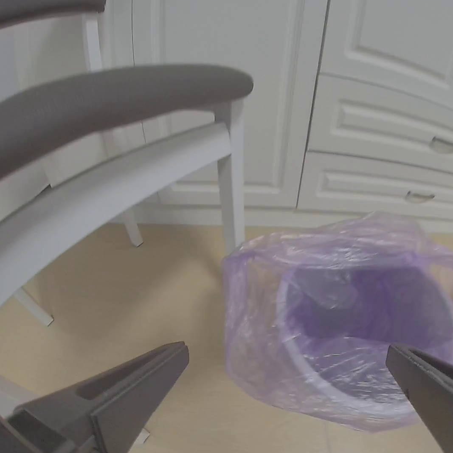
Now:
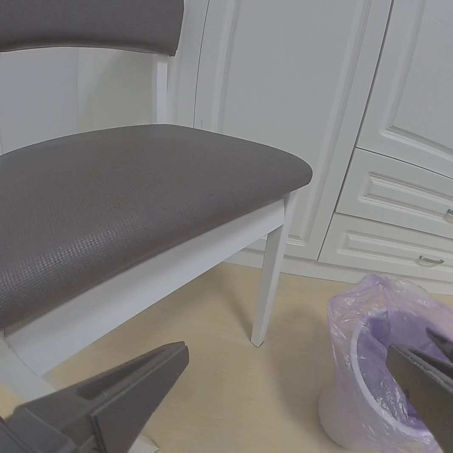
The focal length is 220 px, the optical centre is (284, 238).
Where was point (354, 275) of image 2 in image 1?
[339, 220]
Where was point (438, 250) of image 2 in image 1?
[427, 183]
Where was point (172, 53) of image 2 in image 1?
[101, 9]
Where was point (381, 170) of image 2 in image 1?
[353, 95]
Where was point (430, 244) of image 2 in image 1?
[417, 178]
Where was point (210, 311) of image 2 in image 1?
[187, 279]
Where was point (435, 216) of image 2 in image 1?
[420, 145]
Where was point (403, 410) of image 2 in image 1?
hidden
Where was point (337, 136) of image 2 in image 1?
[297, 62]
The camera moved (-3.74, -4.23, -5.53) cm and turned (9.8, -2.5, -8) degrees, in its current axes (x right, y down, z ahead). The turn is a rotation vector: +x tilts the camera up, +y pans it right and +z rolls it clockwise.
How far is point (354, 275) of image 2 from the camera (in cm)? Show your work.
Same point in image 1: (339, 220)
Lens distortion: small
Corrected for the turn = (339, 220) rotated by (-9.8, 2.5, 8) degrees = (349, 266)
Disparity in y = 266 - 275 = -9 px, too small to triangulate
Depth by eye ≈ 74.4 cm
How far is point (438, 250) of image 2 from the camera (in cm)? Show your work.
Same point in image 1: (427, 183)
Lens distortion: too large to triangulate
Depth by eye ≈ 65.9 cm
